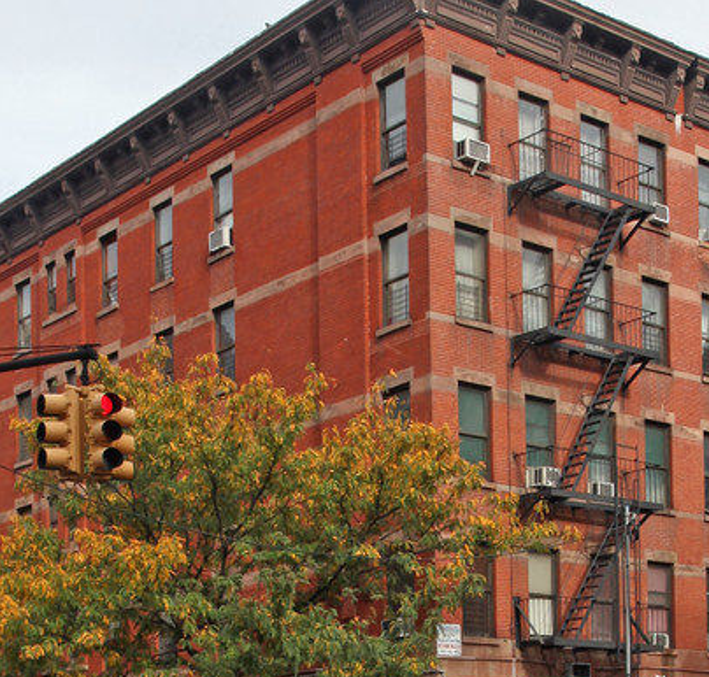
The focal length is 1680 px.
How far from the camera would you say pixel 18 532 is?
32298mm

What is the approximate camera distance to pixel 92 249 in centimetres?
4589

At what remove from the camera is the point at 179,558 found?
29.3m

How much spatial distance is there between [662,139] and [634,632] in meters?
11.6

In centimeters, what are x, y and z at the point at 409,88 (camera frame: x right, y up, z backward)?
(115, 517, -3508)

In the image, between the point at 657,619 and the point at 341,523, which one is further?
the point at 657,619

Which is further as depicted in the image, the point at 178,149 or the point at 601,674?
the point at 178,149

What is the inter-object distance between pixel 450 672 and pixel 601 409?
704cm

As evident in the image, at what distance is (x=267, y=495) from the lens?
31.1 m

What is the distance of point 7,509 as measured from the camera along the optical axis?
161 feet

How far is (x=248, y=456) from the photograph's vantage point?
3039 centimetres

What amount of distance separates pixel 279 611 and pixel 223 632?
1.08 meters

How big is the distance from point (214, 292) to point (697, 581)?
43.6 feet

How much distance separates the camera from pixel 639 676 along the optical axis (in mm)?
36318

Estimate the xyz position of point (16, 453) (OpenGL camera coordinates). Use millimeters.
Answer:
(-9721, -3321, -48760)

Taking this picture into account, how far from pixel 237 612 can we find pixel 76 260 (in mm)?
19143

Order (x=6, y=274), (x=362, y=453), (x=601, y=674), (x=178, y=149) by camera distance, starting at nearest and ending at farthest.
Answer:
(x=362, y=453) → (x=601, y=674) → (x=178, y=149) → (x=6, y=274)

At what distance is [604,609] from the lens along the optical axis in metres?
36.0

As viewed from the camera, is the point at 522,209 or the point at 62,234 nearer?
the point at 522,209

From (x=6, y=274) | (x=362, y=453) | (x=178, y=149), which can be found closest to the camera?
(x=362, y=453)

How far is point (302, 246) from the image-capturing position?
3778 cm

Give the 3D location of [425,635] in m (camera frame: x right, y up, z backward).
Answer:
(1.29, -5.41, -30.38)

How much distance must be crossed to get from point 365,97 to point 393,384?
21.1 feet
